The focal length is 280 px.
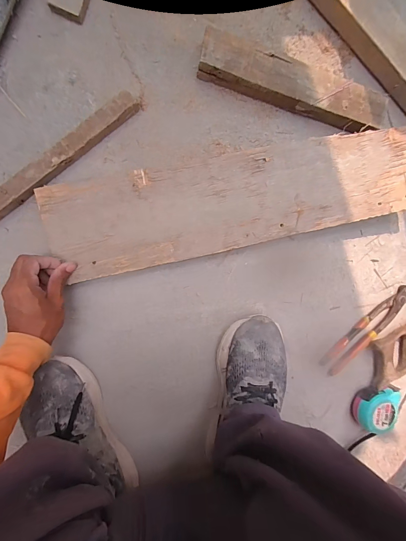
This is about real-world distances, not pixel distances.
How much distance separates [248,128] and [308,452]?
0.449 meters

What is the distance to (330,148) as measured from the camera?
450mm

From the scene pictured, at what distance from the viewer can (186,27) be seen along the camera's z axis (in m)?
0.426

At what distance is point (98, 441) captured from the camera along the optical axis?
416 millimetres

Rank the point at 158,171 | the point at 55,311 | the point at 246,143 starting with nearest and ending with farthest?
the point at 55,311, the point at 158,171, the point at 246,143

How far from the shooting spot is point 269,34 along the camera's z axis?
0.450 metres

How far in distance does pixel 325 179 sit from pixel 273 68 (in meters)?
0.184

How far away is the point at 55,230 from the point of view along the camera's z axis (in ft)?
1.357

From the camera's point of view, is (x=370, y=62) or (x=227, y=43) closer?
(x=227, y=43)

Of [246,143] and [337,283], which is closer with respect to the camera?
[246,143]

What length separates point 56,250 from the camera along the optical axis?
0.415m

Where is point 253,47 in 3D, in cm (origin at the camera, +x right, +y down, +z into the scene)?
(7.4, -32.6, 40.8)

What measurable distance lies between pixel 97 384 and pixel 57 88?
1.531 ft

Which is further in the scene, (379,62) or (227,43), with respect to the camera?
(379,62)

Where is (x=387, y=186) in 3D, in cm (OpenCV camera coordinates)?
(30.5, -14.0, 46.1)

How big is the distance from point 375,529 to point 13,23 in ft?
2.161

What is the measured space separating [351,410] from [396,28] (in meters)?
0.654

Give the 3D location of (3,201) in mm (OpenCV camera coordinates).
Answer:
(-283, -97, 394)

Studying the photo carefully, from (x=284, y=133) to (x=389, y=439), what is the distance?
0.622m

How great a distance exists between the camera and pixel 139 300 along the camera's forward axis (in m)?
0.467

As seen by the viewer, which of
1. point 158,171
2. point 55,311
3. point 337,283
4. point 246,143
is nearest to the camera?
point 55,311

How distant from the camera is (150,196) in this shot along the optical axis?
42.3 centimetres

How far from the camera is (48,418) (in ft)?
1.305
